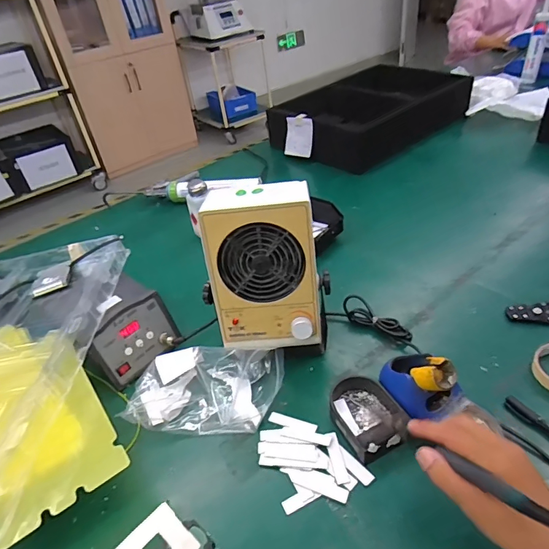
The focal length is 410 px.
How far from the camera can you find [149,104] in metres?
2.642

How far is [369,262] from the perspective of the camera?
2.467 feet

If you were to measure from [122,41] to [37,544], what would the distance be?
8.635ft

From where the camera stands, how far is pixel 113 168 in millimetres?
2671

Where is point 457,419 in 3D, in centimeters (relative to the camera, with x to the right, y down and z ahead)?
(17.5, 13.8, 39.5)

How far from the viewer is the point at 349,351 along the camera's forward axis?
24.33 inches

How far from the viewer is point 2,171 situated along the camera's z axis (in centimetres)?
225.2

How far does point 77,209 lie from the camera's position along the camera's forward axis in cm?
261.8

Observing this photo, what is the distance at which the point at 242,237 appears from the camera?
0.521m

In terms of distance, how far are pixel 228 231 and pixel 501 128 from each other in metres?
1.025

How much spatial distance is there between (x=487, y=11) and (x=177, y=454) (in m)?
2.051

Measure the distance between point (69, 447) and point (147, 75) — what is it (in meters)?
2.599

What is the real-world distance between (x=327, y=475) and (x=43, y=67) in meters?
2.741

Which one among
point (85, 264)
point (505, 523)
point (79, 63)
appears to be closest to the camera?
point (505, 523)

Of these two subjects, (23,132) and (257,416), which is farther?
(23,132)

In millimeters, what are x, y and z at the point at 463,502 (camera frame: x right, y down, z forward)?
(164, 196, 357)

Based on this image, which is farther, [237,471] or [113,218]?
[113,218]

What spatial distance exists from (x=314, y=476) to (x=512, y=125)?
1.129 m

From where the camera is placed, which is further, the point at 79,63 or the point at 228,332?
the point at 79,63

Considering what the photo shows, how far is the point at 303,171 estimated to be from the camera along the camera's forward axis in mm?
1151

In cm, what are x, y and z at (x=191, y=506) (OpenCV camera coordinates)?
(-9.5, 26.8, 47.8)

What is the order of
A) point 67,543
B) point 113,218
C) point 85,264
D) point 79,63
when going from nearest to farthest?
1. point 67,543
2. point 85,264
3. point 113,218
4. point 79,63

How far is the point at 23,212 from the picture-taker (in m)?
2.455
